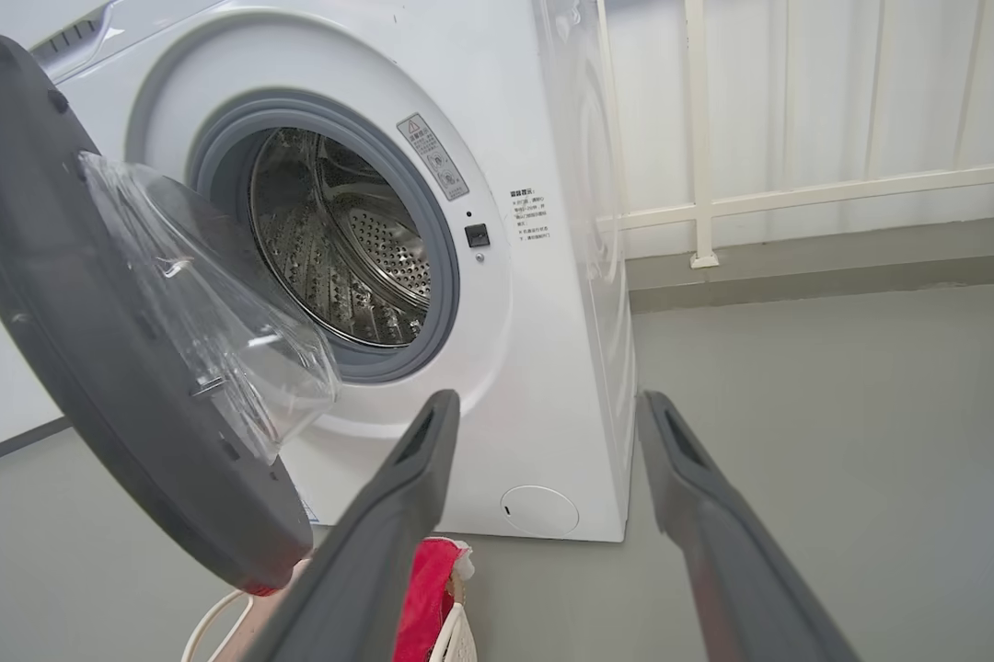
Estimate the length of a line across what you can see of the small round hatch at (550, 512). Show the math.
True size ≈ 9.8 cm
Opposite edges: (503, 509), (578, 514)
Apparent size = √((578 - 503)² + (514 - 509)²) = 75 px
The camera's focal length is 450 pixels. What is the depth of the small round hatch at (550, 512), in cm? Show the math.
Depth = focal length × true size / apparent size = 450 × 9.8 / 75 = 58.8 cm
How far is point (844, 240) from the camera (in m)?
1.149
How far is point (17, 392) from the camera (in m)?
1.227
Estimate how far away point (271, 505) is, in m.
0.256
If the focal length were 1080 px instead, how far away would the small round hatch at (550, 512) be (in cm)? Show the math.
Depth = focal length × true size / apparent size = 1080 × 9.8 / 75 = 141.1 cm
